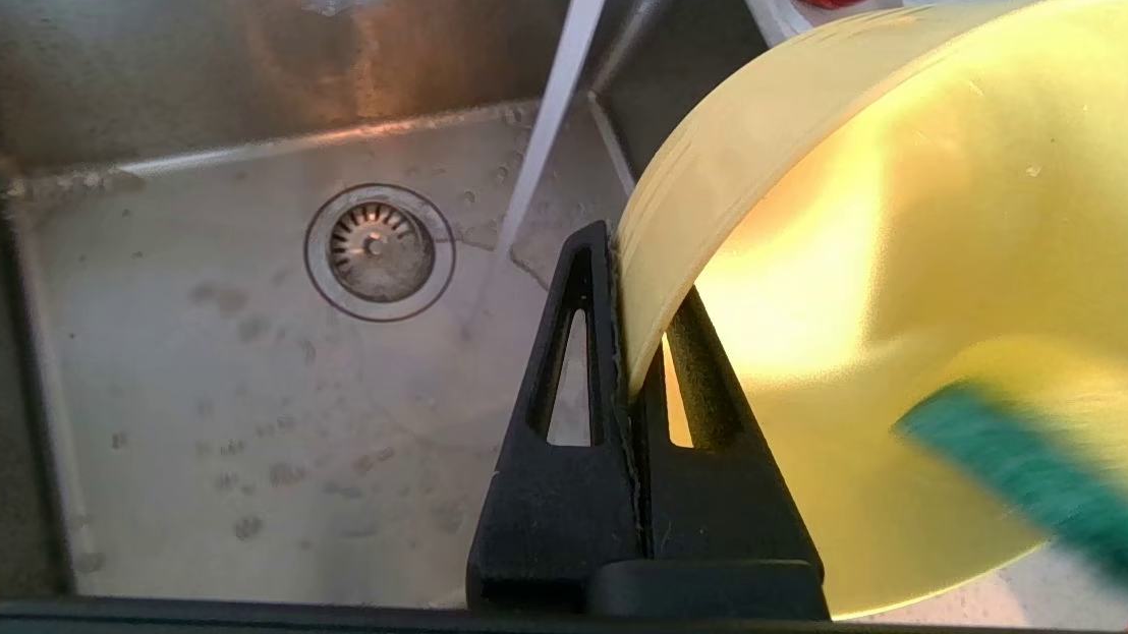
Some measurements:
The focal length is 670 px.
Question: The drain is the target. Which way does the yellow bowl at (914, 197) have to move in the image to reach it, right or left?
Answer: left

Question: Would the drain be narrow enough to fit between fingers spread 0.06 m apart? Yes or no?
Answer: no

Question: Does moving the yellow bowl at (914, 197) to where the drain is mean moving it farther from the camera or closer to the camera?
Answer: farther

